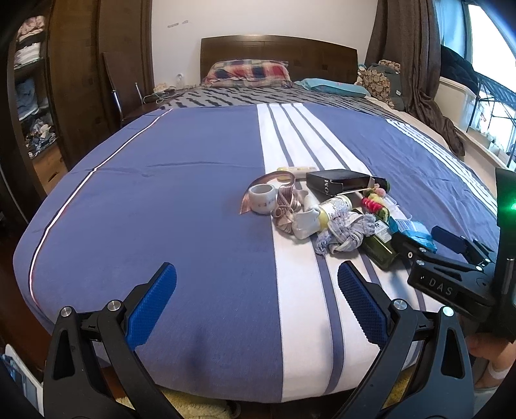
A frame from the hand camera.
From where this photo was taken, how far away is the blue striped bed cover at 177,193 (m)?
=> 0.282m.
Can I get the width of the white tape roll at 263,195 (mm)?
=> 34mm.
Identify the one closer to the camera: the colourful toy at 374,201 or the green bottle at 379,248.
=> The green bottle.
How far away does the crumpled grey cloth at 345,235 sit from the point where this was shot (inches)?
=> 7.4in.
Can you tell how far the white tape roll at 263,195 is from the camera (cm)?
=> 23.7cm.
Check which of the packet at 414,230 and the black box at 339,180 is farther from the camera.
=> The black box.
